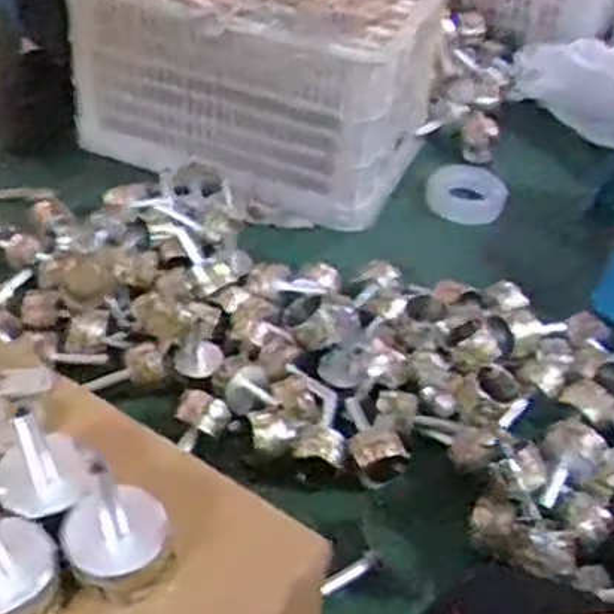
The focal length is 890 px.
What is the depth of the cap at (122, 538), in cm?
53.8
